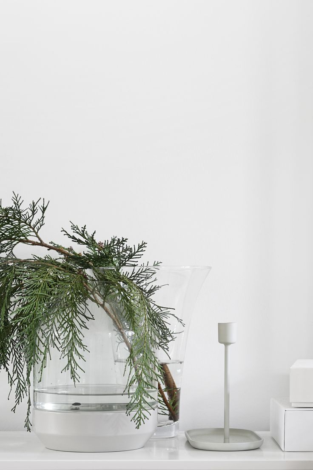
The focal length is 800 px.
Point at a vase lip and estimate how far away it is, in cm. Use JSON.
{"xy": [161, 267], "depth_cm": 127.1}
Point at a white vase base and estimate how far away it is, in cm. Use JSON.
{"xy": [92, 430], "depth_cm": 117.7}
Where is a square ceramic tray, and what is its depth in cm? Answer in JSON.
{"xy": [217, 439], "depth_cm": 129.4}
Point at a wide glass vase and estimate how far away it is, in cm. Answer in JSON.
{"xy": [92, 388], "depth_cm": 119.6}
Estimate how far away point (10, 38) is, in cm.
148.8
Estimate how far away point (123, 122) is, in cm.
147.3
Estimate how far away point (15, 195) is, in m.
1.43
